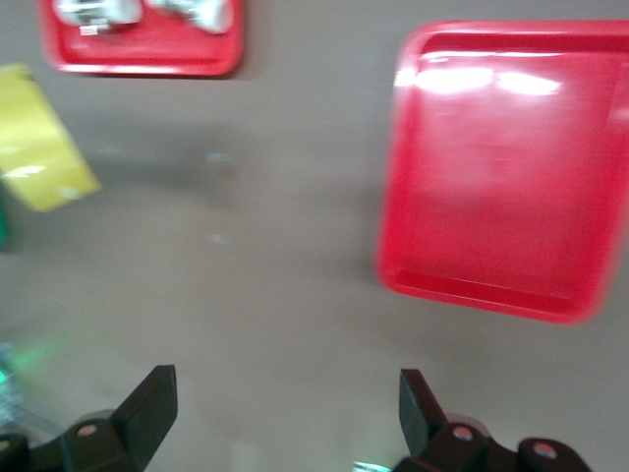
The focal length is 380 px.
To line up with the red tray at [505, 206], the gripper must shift right.
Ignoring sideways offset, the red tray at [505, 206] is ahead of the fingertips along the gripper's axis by 31.9 cm.
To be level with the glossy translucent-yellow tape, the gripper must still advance 14.2 cm.
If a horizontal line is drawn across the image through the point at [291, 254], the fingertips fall below it.
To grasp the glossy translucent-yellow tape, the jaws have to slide left.
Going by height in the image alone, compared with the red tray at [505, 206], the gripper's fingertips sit lower.
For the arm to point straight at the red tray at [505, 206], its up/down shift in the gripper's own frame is 6.1 cm up.
